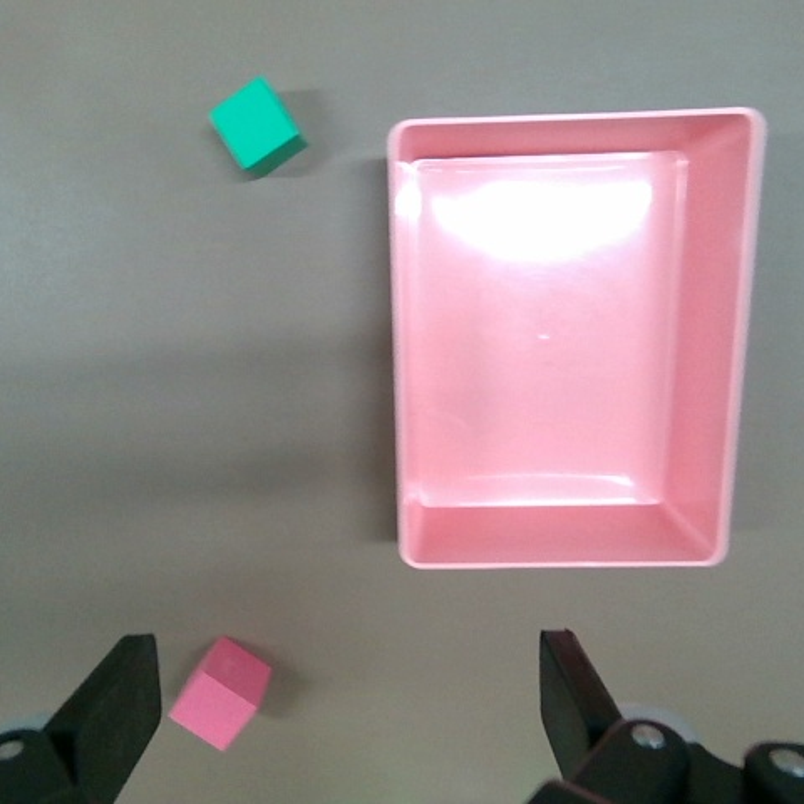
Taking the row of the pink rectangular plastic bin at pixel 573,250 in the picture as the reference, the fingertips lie below it.
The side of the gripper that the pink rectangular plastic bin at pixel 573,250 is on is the right.
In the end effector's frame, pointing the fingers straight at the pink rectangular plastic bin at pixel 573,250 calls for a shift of 16 cm right and 14 cm up.
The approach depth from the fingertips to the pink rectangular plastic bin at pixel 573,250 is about 39 cm.
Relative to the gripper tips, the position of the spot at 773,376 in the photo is higher.
